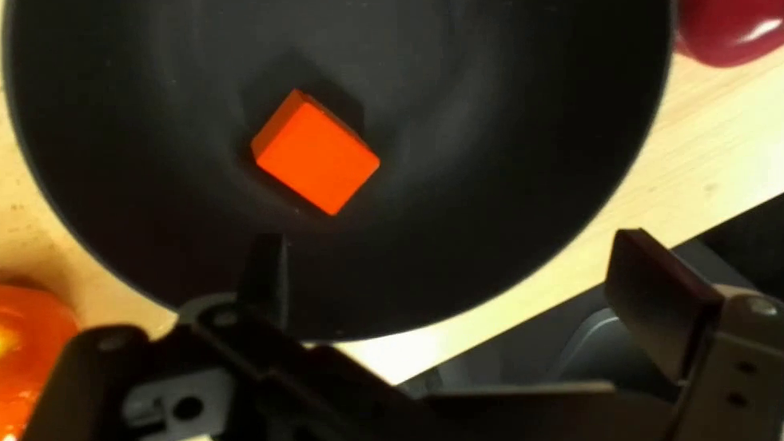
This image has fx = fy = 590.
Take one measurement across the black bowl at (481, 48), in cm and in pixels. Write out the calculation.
Actual span ≈ 16.1 cm
Edges: (20, 139), (643, 139)
Span in the image = 643 − 20 = 623 px
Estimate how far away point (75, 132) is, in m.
0.158
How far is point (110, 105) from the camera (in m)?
0.171
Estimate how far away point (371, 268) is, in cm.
20.7
